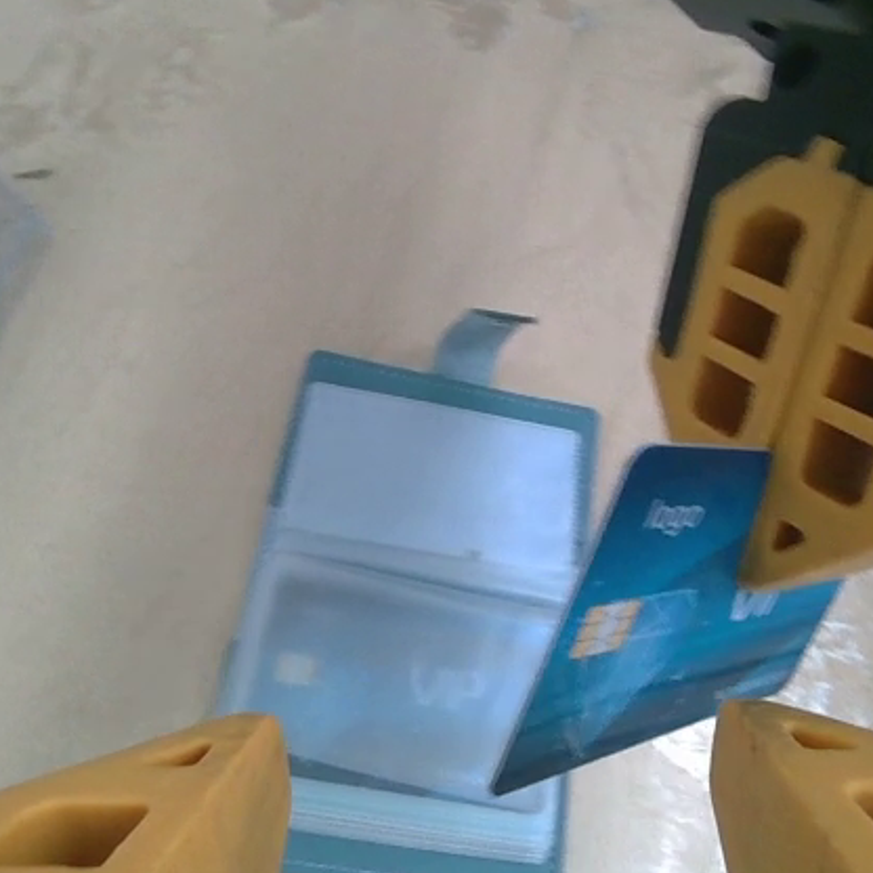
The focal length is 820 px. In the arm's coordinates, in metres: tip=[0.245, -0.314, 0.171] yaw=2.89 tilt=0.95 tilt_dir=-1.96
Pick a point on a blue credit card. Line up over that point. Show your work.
Blue credit card: pixel (657, 641)
Where the gripper would land: (388, 811)
Offset right in the image ≈ 0.029 m
Offset up in the image ≈ 0.018 m
Image right, in the arm's axes = (cos(yaw), sin(yaw)) = (cos(2.89), sin(2.89)) = (-0.969, 0.249)
Image up, in the arm's axes = (-sin(yaw), cos(yaw)) = (-0.249, -0.969)
Move = offset right * image right + offset up * image up = 0.029 * (-0.969, 0.249) + 0.018 * (-0.249, -0.969) = (-0.033, -0.010) m
Target = tip + move = (0.245, -0.314) + (-0.033, -0.010) = (0.212, -0.324) m
Distance to move = sqrt((-0.033)^2 + (-0.010)^2) = 0.034 m
Lined up before the move (within 0.02 m)? 0.034 >= 0.02, so no
